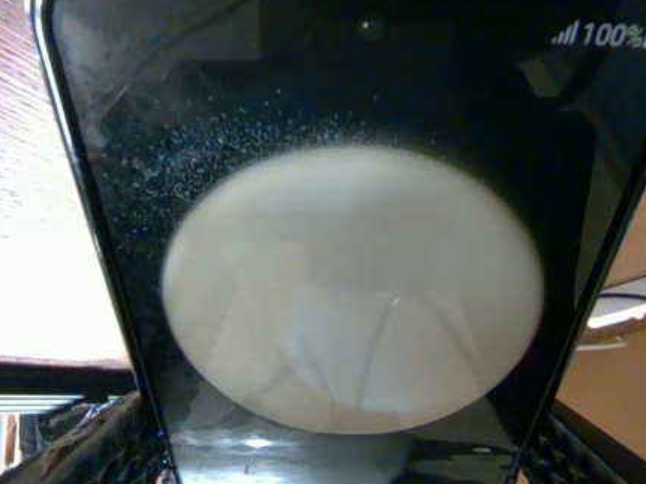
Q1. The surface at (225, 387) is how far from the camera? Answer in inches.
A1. It's about 3.3 in away.

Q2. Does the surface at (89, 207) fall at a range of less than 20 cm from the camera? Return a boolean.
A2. true

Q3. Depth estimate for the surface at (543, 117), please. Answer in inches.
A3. Roughly 2.3 in from the viewpoint.

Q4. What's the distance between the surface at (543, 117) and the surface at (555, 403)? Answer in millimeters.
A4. Just about 54 mm.

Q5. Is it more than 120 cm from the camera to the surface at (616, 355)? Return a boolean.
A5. false

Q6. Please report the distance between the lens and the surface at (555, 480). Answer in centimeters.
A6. About 8.2 cm.

